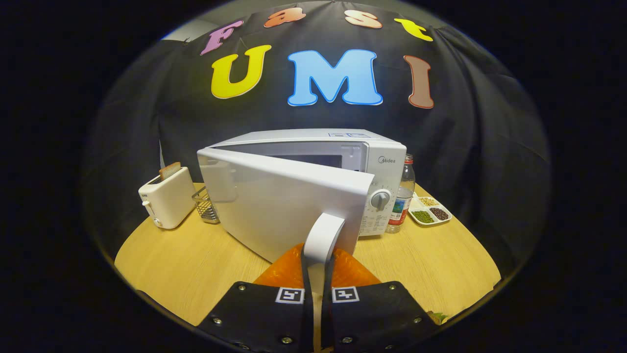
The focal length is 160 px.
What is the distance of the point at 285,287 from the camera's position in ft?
0.24

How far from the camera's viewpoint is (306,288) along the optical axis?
0.07 m

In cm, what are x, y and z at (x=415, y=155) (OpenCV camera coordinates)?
(40.9, -13.1, 58.0)

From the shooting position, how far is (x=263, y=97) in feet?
1.71

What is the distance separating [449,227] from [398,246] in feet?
0.68

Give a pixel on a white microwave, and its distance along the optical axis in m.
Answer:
(343,147), 0.253 m

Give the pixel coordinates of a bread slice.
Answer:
[169,170]

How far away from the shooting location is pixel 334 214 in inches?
4.83

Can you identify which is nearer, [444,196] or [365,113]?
[365,113]

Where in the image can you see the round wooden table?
(186, 269)

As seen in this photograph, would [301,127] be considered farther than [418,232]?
Yes

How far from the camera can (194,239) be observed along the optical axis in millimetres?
318

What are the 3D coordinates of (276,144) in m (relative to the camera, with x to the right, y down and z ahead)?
(-0.071, -0.075, 0.259)

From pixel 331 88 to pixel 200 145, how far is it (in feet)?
2.18

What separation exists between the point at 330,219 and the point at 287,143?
184 mm

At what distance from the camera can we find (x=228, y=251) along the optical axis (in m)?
0.28

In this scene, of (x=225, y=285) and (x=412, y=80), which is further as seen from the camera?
(x=412, y=80)

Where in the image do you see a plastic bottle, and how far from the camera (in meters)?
(402, 196), 0.307 meters

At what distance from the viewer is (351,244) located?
13.1 centimetres

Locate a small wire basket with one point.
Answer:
[205,206]

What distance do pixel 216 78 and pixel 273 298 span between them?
2.884 feet

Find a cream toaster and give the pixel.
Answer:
(166, 198)

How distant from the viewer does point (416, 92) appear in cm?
45.6
